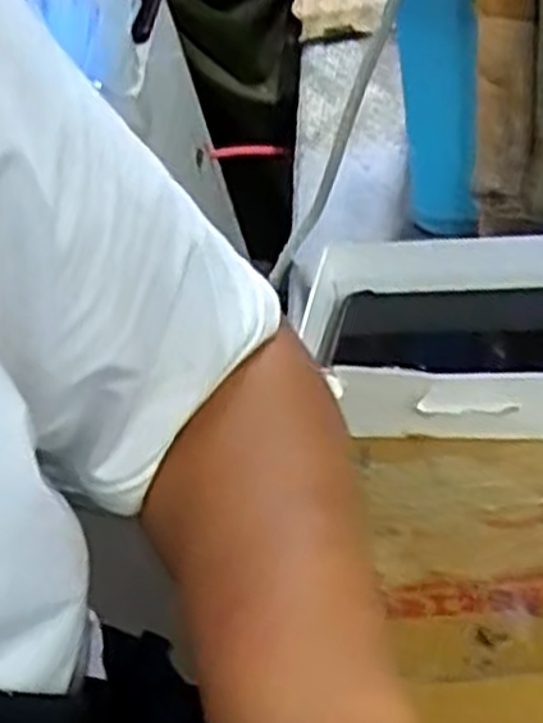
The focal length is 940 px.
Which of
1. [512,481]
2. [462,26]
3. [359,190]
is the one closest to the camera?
[512,481]

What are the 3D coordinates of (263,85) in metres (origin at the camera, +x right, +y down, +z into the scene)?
(-0.008, -0.360, 1.323)

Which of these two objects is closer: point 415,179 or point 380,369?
point 380,369

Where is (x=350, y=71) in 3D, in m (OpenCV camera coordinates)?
(0.063, -0.224, 0.776)

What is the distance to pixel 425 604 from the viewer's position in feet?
1.26

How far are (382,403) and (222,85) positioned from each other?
93.6 centimetres

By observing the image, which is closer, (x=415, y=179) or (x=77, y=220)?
(x=77, y=220)

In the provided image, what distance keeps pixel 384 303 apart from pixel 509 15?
0.494 feet

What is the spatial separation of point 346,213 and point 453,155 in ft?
0.38

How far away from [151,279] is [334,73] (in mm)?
551

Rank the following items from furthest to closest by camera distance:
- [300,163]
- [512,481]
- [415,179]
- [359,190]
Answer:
[300,163], [359,190], [415,179], [512,481]

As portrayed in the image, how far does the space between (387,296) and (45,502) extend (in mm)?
309

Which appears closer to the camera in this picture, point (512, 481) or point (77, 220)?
point (77, 220)

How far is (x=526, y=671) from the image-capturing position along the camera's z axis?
35.1 centimetres

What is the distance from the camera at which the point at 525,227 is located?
0.48 meters

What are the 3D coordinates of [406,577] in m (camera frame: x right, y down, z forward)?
(0.058, 0.093, 0.398)

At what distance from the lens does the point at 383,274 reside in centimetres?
50.8

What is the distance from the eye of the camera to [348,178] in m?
0.66

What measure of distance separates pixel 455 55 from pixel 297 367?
0.23 metres

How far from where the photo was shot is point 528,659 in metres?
0.36

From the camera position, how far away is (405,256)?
0.50 m

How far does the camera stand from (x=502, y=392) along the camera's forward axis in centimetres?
41.7

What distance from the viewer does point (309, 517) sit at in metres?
0.30
